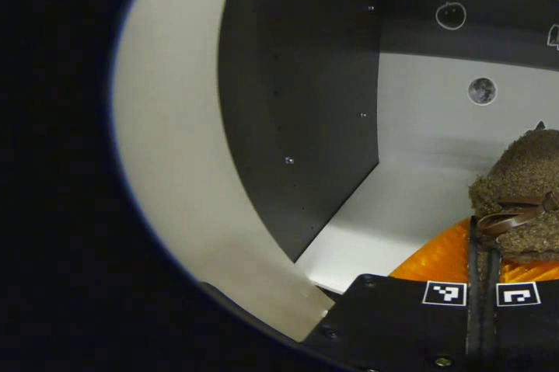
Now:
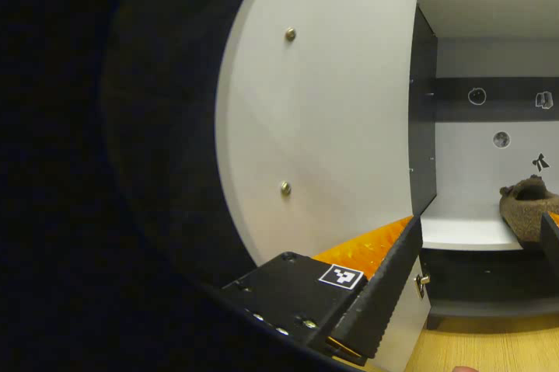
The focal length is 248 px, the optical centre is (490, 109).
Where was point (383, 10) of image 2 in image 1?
out of view
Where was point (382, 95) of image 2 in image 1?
out of view
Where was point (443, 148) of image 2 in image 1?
[389, 94]
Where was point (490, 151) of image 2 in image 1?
[463, 107]
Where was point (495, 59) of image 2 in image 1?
out of view
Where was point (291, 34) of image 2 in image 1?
out of view
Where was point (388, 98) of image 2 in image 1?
out of view
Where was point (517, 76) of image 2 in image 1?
out of view
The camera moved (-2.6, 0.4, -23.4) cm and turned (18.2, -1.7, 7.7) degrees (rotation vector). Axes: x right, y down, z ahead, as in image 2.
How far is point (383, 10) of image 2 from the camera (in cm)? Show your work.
Match in image 1: out of view, so can't triangulate
Depth by eye ≈ 23.9 cm
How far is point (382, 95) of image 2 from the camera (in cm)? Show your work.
Match in image 1: out of view, so can't triangulate
Depth by eye ≈ 25.0 cm
